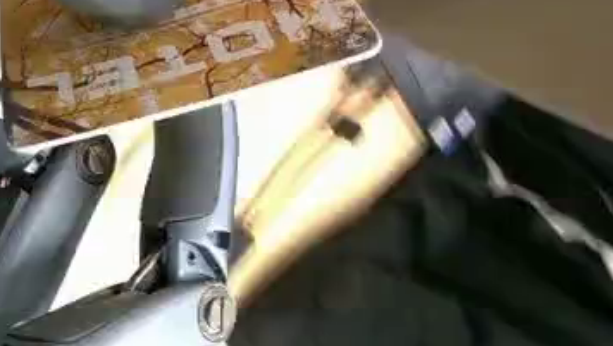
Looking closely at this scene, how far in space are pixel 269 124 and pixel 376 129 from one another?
0.447ft

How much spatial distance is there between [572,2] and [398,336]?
0.285m

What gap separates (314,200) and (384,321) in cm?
10.6

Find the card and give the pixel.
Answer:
(200, 7)

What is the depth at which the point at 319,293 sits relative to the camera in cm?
58.0

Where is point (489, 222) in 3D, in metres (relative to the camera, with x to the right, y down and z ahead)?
(0.157, 0.043, 0.699)

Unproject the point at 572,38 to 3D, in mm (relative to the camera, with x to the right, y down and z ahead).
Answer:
(122, -64, 376)

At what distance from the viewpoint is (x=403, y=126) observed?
2.128 ft

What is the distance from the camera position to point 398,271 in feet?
2.064

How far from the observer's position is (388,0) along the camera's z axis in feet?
1.544

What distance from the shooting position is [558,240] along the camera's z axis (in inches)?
26.57

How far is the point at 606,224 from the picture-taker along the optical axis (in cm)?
76.1

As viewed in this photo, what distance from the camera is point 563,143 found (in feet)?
2.628

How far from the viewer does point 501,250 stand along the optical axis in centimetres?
67.1

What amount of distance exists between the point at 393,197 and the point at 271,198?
0.505 ft
